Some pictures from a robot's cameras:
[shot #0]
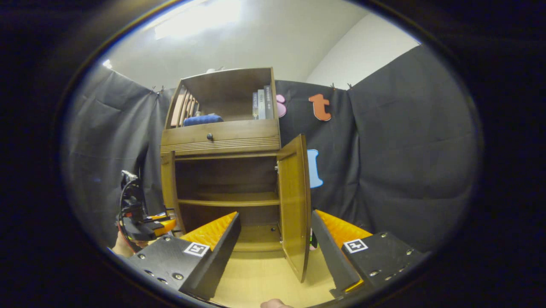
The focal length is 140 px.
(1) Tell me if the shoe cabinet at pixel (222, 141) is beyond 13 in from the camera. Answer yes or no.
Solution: Yes
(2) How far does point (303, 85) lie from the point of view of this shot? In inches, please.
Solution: 45.7
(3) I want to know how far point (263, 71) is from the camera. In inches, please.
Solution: 27.9
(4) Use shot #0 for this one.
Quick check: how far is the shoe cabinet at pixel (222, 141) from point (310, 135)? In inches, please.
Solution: 29.1
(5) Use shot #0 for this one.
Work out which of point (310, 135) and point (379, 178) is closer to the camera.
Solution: point (379, 178)
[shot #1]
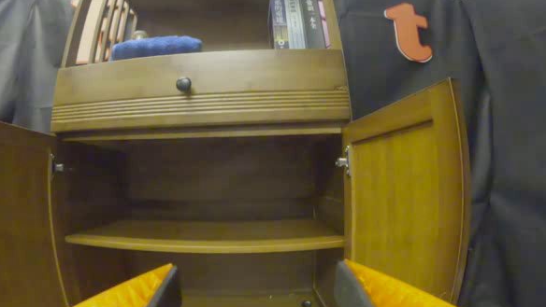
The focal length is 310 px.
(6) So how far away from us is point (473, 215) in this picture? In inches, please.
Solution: 36.5
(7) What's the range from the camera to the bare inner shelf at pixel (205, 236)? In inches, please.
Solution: 22.5
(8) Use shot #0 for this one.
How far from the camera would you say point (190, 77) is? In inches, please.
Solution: 25.2
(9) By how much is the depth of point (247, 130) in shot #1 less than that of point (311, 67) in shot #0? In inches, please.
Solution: 76.9
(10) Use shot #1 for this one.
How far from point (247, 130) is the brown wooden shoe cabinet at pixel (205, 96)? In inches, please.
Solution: 4.0
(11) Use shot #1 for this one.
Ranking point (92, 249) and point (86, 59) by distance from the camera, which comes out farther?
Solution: point (86, 59)
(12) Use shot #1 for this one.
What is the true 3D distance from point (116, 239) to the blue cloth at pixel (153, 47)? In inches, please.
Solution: 17.2
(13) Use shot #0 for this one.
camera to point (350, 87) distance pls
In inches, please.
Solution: 45.7
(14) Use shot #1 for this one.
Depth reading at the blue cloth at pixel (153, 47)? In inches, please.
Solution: 21.0
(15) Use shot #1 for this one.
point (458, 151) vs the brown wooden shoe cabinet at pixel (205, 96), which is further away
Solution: brown wooden shoe cabinet at pixel (205, 96)
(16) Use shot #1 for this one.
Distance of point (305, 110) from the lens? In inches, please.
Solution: 20.4
